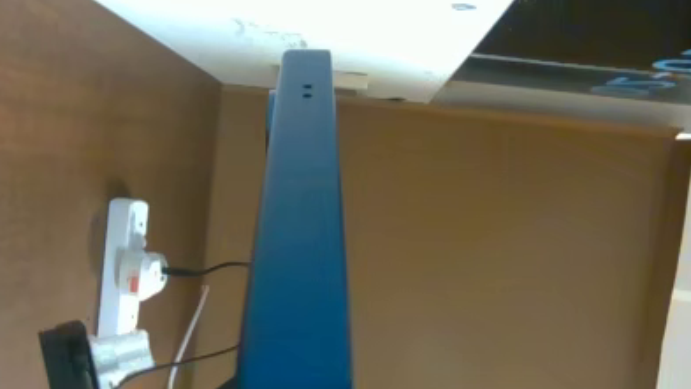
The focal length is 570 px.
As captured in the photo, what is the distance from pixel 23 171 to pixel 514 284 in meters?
0.784

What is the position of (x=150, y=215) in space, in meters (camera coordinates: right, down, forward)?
(-0.257, 0.028, 0.736)

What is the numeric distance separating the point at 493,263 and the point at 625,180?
0.832 feet

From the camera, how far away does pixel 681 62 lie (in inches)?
29.82

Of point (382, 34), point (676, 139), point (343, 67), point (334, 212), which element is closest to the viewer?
point (334, 212)

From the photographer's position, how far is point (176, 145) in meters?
0.811

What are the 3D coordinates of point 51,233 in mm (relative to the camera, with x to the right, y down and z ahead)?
(-266, 35, 500)

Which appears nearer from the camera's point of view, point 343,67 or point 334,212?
point 334,212

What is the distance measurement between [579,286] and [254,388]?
3.288ft

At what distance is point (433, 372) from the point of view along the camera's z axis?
39.18 inches

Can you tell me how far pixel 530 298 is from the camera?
3.220 feet

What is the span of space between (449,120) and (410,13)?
506 millimetres

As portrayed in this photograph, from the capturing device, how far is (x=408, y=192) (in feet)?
3.267

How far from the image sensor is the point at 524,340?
38.67 inches

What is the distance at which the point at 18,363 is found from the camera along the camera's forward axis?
1.523 feet

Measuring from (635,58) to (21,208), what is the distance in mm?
731

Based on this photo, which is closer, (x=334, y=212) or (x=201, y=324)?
(x=334, y=212)

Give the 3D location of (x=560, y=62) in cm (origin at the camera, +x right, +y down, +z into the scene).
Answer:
(29.8, -18.3, 82.5)

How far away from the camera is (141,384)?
0.761m

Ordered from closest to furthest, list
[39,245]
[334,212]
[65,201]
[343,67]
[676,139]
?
[334,212] → [39,245] → [65,201] → [343,67] → [676,139]

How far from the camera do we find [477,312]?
0.988 m

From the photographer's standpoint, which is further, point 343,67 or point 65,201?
point 343,67

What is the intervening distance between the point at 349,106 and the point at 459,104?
0.615 feet
